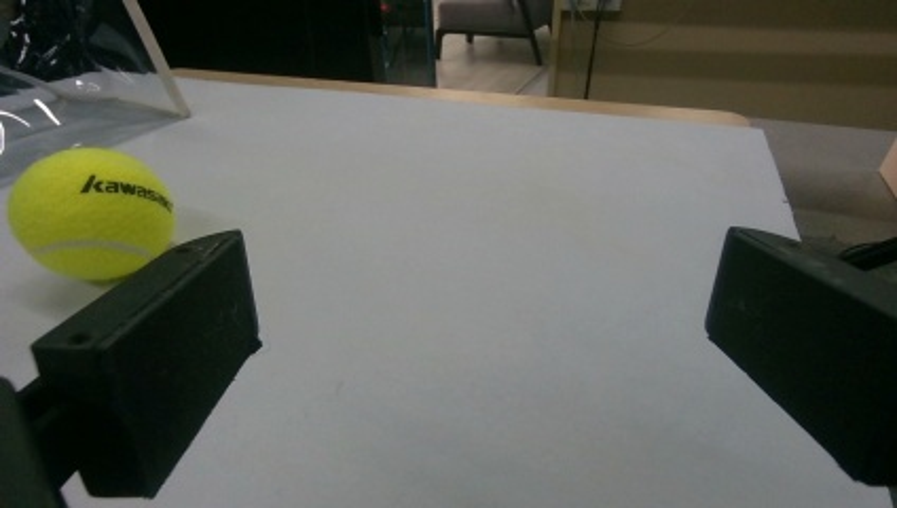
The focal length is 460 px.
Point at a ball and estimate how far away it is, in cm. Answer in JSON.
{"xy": [92, 212], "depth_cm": 20.7}
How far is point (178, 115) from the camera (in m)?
0.460
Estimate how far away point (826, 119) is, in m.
1.236
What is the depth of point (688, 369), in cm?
17.6
